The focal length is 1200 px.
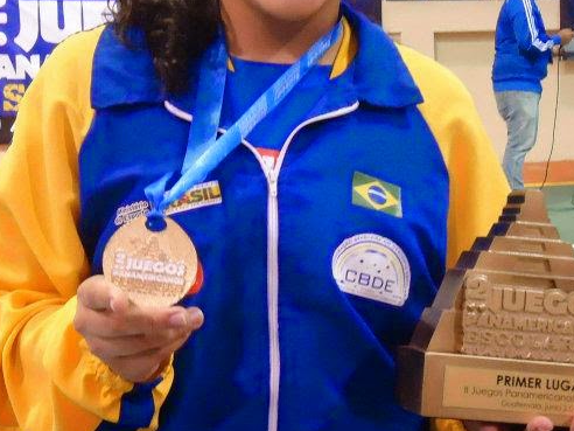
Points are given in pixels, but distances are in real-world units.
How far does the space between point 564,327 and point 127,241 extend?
1.94ft

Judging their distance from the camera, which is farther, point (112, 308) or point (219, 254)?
point (219, 254)

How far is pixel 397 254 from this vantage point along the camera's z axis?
4.95ft

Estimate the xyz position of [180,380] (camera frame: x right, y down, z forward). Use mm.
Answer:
(-132, 203, 1491)

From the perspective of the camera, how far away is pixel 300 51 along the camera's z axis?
63.6 inches

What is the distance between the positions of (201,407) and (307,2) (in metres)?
0.53

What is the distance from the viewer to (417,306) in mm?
1568

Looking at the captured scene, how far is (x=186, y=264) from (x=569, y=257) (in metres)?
0.56

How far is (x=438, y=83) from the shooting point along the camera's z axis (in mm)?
1639

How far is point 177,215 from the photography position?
1.46 meters

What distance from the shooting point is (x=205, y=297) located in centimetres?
146

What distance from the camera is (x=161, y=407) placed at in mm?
1493

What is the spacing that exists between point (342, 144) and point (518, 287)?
0.28 m

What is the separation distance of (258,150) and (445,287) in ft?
0.95

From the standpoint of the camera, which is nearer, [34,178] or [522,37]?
[34,178]

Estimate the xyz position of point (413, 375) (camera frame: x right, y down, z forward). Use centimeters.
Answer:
(15, 19, 145)

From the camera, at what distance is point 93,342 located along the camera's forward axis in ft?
4.06

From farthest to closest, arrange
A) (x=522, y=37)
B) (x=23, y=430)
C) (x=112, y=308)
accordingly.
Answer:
1. (x=522, y=37)
2. (x=23, y=430)
3. (x=112, y=308)

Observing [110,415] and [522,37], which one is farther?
[522,37]

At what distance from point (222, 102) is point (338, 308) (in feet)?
1.00

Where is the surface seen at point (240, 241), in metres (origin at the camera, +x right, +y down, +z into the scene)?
(-0.06, 0.03, 1.47)

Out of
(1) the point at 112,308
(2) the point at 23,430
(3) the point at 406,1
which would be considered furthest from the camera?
(3) the point at 406,1

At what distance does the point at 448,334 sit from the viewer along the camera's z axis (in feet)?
4.80
